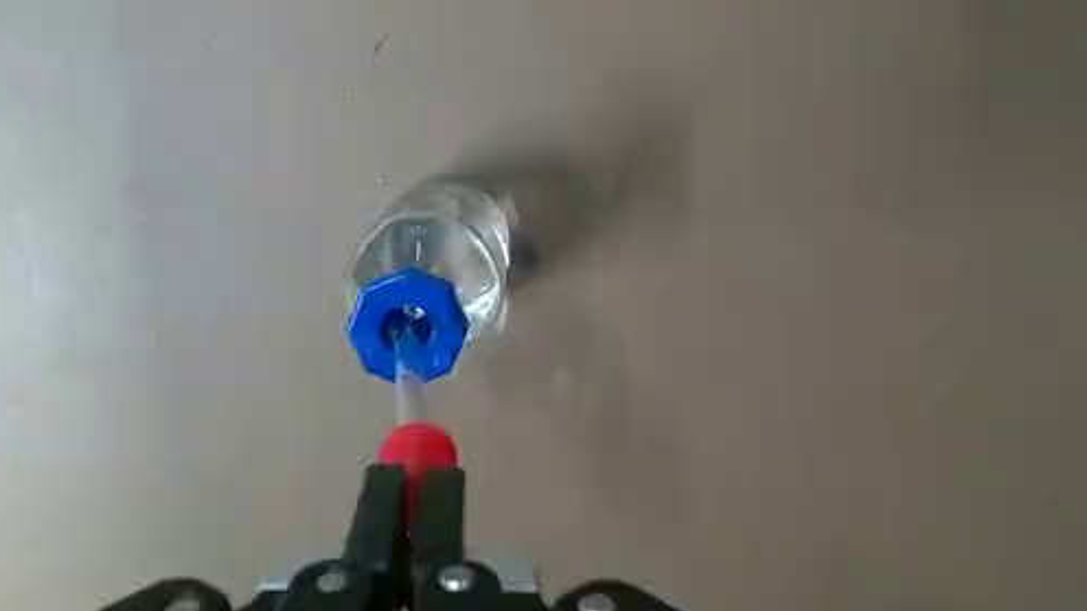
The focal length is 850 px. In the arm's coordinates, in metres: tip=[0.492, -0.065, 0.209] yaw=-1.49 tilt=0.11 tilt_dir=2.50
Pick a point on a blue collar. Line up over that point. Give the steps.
Blue collar: at (404, 323)
Where the gripper would land: (462, 327)
Gap right in the image ≈ -0.018 m
Gap up in the image ≈ -0.002 m
Image right, in the arm's axes = (cos(yaw), sin(yaw)) = (cos(-1.49), sin(-1.49)) = (0.081, -0.997)
Image up, in the arm's axes = (-sin(yaw), cos(yaw)) = (0.997, 0.081)
Move = gap right × image right + gap up × image up = -0.018 × (0.081, -0.997) + (-0.002) × (0.997, 0.081) = (-0.003, 0.018) m
Target = tip + move = (0.492, -0.065) + (-0.003, 0.018) = (0.489, -0.047) m
Distance to move = √((-0.003)² + 0.018²) = 0.018 m
Lined up before the move (within 0.02 m)? 0.018 < 0.02, so yes
